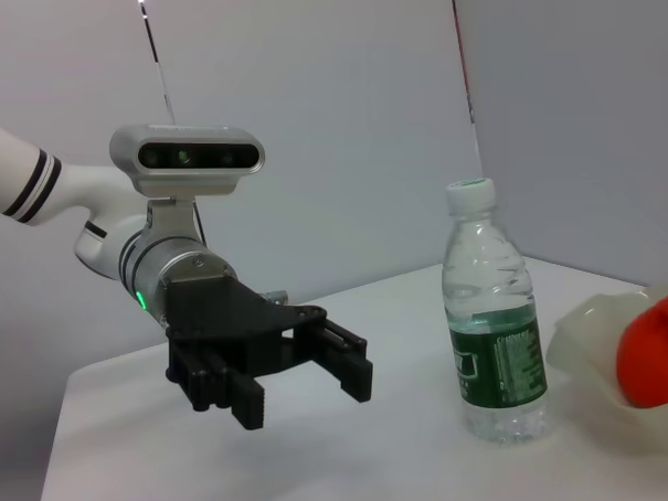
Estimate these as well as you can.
If I'm looking through this camera, how far away is the bottle at (494,333)?
1) 0.431 m
2) 0.854 m
3) 1.689 m
4) 3.342 m
1
Tell me the distance from the camera to the surface at (386,226).
1) 1.617 m
2) 0.916 m
3) 0.294 m
4) 0.519 m
2
whats closer to the camera the surface at (411,427) or the surface at (600,74)
1) the surface at (411,427)
2) the surface at (600,74)
1
distance from camera to the surface at (383,182)?
1) 0.903 m
2) 0.641 m
1
